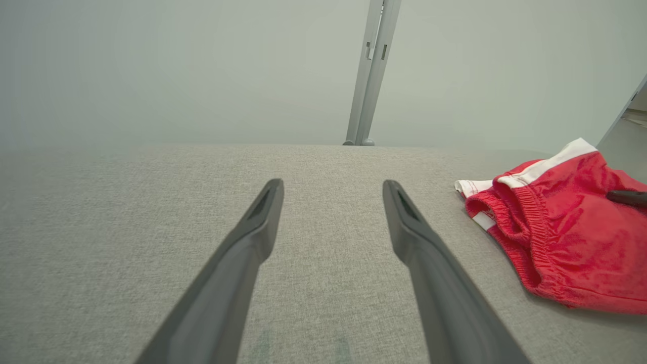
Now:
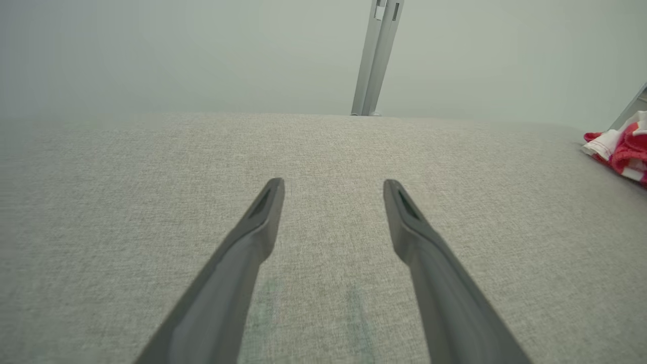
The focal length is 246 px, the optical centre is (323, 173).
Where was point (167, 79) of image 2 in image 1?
[177, 111]
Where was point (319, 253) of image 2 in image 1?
[309, 264]
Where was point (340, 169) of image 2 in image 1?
[329, 195]
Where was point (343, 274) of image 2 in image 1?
[328, 282]
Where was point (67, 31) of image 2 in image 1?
[89, 69]
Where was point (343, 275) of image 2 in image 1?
[328, 282]
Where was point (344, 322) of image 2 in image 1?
[327, 319]
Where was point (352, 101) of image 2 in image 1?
[346, 132]
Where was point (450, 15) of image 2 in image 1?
[433, 55]
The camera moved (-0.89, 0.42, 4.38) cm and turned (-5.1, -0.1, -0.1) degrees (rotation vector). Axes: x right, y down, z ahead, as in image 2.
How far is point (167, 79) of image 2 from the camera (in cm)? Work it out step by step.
In image 1: (177, 111)
Lens distortion: small
Corrected for the turn = (177, 111) rotated by (5.1, 0.1, 0.1) degrees = (174, 87)
Shift in y = 87 − 79 = 8 px, too small to triangulate
Depth ≈ 54.7 cm
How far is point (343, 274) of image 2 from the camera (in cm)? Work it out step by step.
In image 1: (328, 282)
Lens distortion: small
Corrected for the turn = (328, 282) rotated by (5.1, 0.1, 0.1) degrees = (328, 257)
Shift in y = 257 − 274 = -17 px
Pixels from centre = 257 − 173 = 84 px
Depth = (focal length × move down − pixels from centre × move ahead) / shift = (246 × 0.42 − 84 × 4.38) / (-17) = (103.32 − 367.92) / (-17) = -264.6 / (-17) = 15.6 cm
